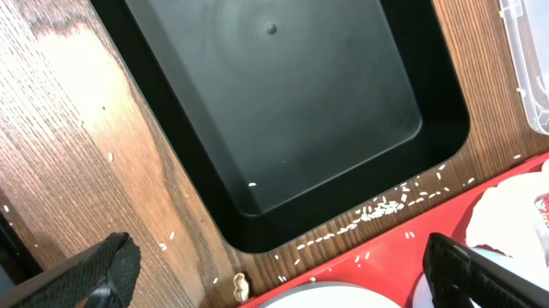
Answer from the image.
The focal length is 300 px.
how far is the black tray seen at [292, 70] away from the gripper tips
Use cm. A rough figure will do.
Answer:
15
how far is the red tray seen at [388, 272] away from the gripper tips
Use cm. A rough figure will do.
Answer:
21
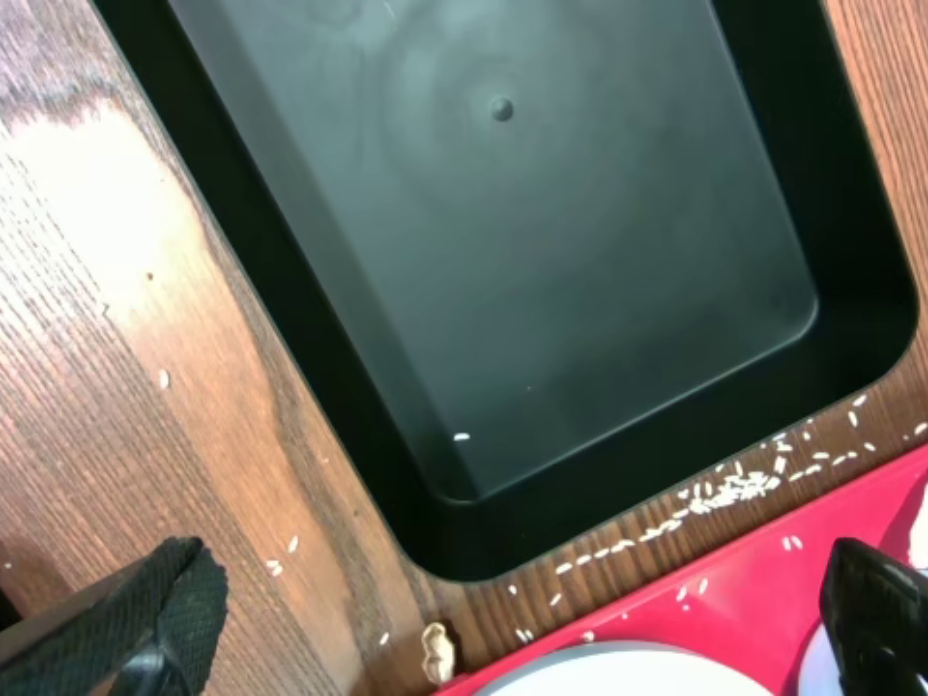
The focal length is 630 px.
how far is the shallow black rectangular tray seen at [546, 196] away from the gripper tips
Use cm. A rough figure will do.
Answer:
15
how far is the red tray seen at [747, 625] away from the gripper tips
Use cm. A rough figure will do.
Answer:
21
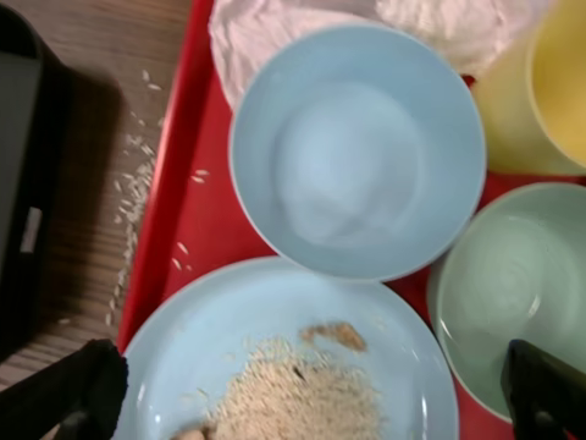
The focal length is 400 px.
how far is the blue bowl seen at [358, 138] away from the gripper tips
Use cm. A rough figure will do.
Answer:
16
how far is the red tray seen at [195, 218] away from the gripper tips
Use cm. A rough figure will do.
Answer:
15
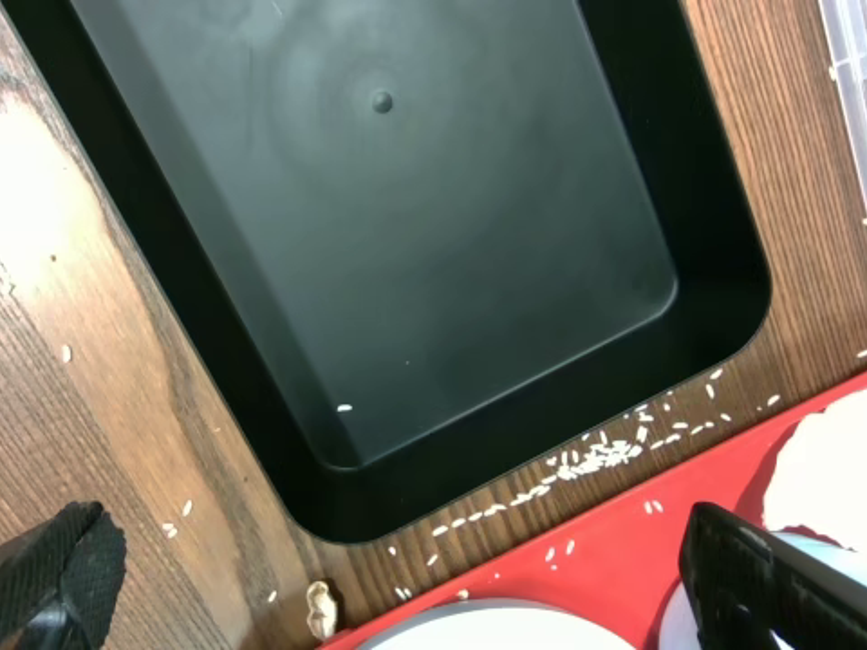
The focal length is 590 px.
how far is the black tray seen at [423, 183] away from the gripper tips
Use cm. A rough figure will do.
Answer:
15
